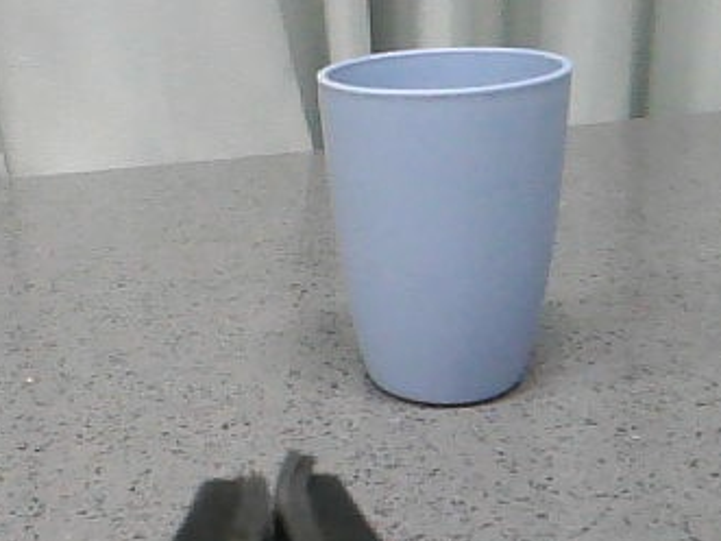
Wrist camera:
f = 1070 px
<question>How far away from the viewer does the point at (595, 112) sit?</question>
<answer>about 29.1 in</answer>
<question>What's the 3D distance the point at (700, 507) to the point at (25, 114)?</question>
<answer>about 19.6 in</answer>
<question>What's the camera's distance to the point at (700, 507)?</question>
<answer>about 11.5 in</answer>
<question>Looking at this photo, what's the depth of the point at (25, 114)?</question>
<answer>about 25.8 in</answer>
